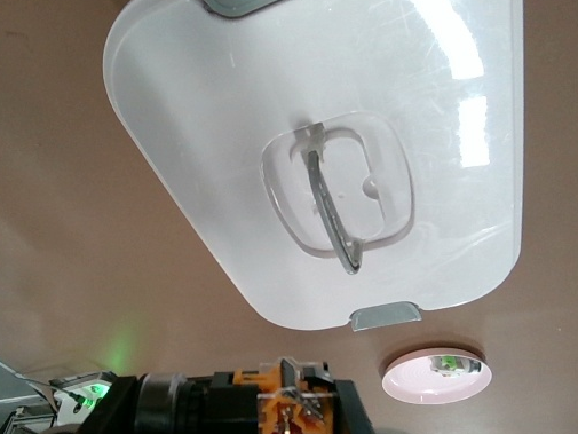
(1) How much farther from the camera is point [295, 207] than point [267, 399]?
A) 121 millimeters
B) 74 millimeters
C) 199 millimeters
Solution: C)
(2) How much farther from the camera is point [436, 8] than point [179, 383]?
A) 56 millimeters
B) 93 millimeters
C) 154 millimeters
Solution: B)
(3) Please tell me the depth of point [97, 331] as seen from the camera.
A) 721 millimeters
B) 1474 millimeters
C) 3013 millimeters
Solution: A)
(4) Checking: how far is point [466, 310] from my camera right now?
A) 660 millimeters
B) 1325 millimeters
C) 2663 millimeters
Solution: A)
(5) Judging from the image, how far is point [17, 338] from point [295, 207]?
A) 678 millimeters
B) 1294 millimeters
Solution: A)
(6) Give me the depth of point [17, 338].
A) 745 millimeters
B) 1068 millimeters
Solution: A)
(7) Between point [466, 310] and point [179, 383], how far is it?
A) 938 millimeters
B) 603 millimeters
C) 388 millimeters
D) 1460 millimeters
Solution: B)
